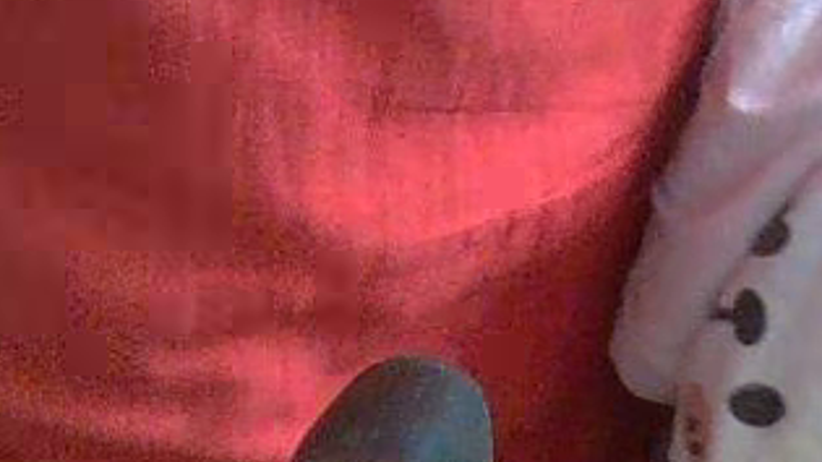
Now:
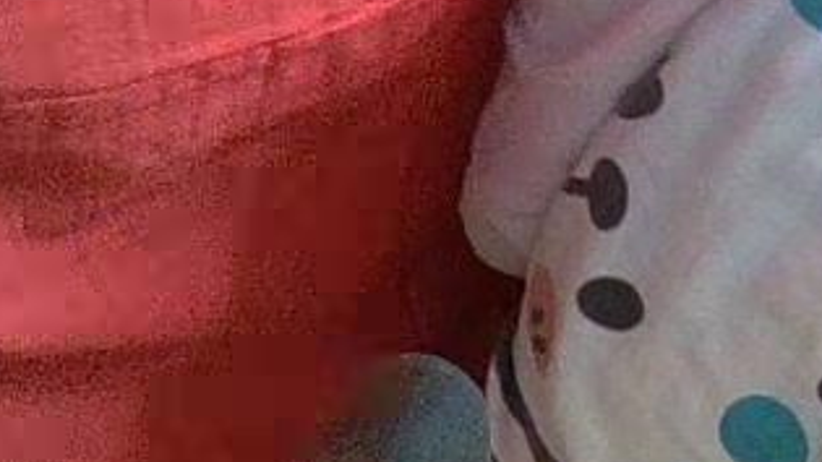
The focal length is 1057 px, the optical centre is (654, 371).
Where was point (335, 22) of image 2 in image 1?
[548, 195]
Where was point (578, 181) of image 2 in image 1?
[722, 310]
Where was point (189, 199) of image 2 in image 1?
[435, 340]
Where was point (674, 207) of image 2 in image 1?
[805, 322]
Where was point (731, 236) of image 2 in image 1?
out of view
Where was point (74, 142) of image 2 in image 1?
[379, 292]
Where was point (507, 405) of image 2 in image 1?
out of view
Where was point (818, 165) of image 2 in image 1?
out of view
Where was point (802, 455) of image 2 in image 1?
out of view
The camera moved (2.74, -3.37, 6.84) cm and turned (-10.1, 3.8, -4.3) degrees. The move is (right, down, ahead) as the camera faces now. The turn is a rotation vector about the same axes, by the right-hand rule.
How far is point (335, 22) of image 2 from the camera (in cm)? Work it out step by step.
Same point in image 1: (548, 195)
Lens distortion: small
With the camera's turn undone = (548, 195) rotated by (10.1, -3.8, 4.3) degrees = (491, -18)
Parallax in x = 491 − 335 = 156 px
Pixels from centre = 491 − 654 = -163 px
Depth = (focal length × move right − pixels from centre × move ahead) ÷ parallax = (1057 × 2.74 − (-163) × 6.84) ÷ 156 = (2896.18 − (-1114.92)) ÷ 156 = 4011.1 ÷ 156 = 25.7 cm
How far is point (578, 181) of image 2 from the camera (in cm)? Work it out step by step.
Same point in image 1: (722, 310)
Lens distortion: small
With the camera's turn undone = (722, 310) rotated by (10.1, -3.8, 4.3) degrees = (664, 122)
Parallax in x = 664 − 578 = 86 px
Pixels from centre = 664 − 654 = 10 px
Depth = (focal length × move right − pixels from centre × move ahead) ÷ parallax = (1057 × 2.74 − 10 × 6.84) ÷ 86 = (2896.18 − 68.4) ÷ 86 = 2827.78 ÷ 86 = 32.9 cm
